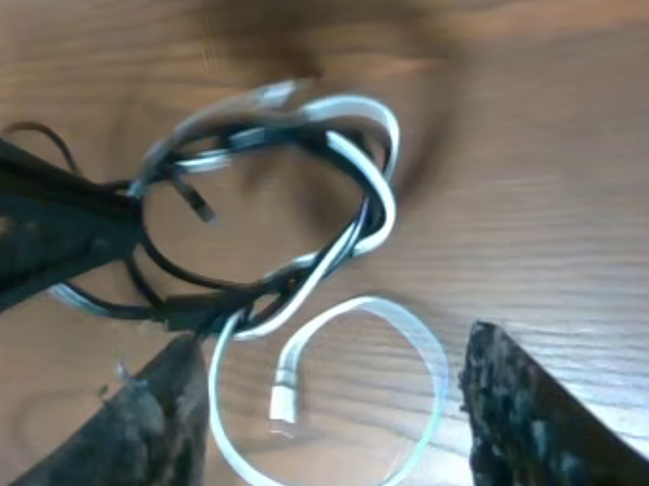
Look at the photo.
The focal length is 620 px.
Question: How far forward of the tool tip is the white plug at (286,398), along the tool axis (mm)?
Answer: 179 millimeters

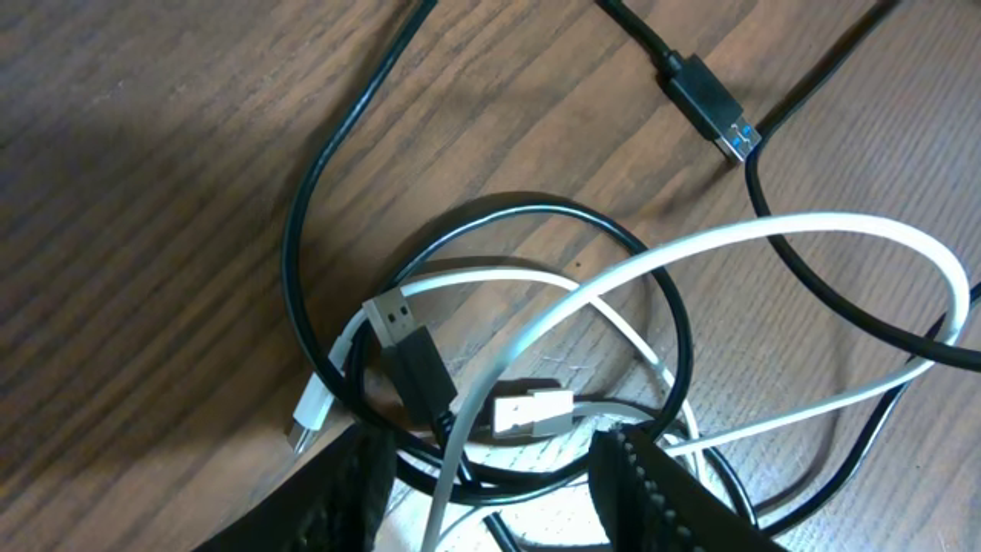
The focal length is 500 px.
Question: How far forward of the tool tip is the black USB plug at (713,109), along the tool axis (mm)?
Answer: 109 millimeters

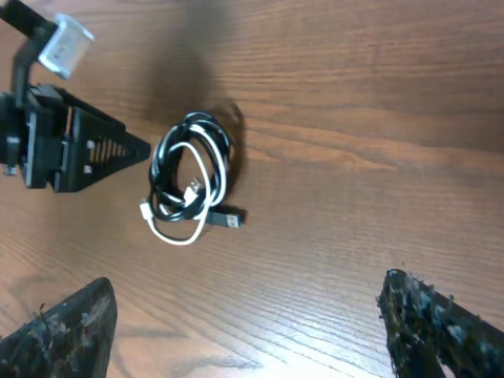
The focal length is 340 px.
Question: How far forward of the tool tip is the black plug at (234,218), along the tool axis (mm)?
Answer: 204 millimeters

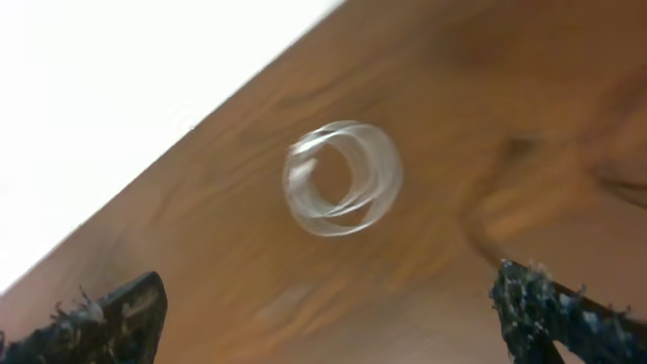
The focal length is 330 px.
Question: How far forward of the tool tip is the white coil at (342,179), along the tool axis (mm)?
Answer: 283 millimeters

